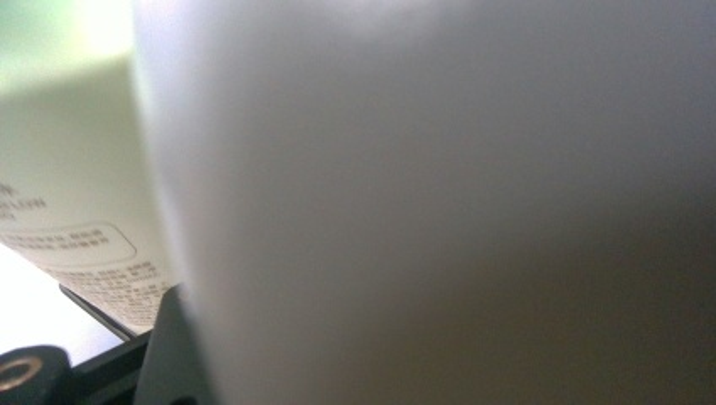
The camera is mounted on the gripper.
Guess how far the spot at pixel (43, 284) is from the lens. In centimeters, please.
22.9
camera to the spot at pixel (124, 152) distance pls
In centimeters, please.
6.3
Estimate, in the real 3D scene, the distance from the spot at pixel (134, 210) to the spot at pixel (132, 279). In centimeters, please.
1.7
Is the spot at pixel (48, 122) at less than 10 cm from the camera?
yep
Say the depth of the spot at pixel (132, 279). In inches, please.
3.3
